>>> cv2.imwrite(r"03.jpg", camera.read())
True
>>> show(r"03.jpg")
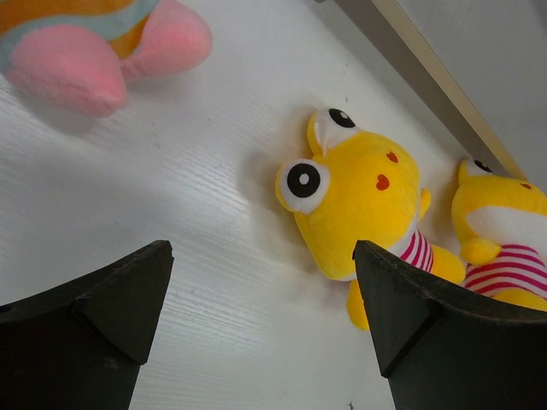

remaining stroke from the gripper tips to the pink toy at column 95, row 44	5.0 cm
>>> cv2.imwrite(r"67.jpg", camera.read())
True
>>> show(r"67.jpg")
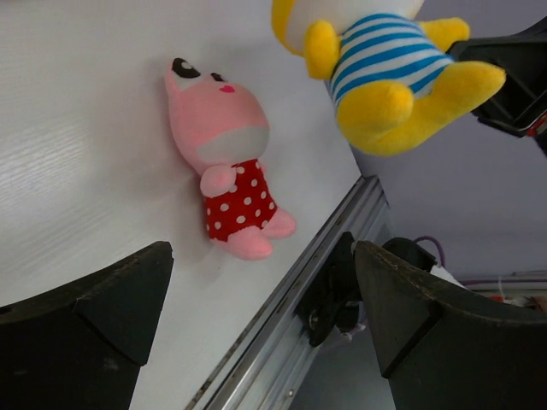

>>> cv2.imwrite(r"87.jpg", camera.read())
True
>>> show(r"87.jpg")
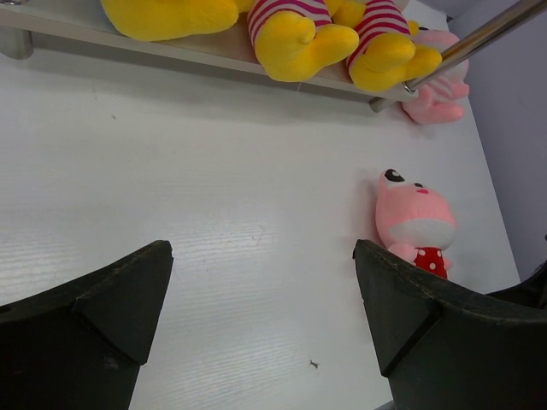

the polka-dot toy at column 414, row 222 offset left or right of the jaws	17.3 cm to the right
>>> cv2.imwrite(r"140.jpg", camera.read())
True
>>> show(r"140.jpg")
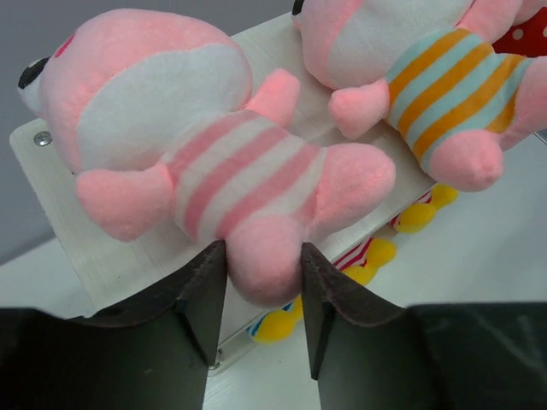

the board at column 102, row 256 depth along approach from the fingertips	1.9 cm
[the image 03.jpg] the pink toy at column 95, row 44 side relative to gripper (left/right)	Left
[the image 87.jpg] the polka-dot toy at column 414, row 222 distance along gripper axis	15.7 cm
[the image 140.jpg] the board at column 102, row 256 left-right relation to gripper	Left
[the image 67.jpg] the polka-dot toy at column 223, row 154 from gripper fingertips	17.9 cm
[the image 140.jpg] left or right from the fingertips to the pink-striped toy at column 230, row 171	Left
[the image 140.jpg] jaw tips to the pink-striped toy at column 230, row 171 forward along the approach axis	2.6 cm
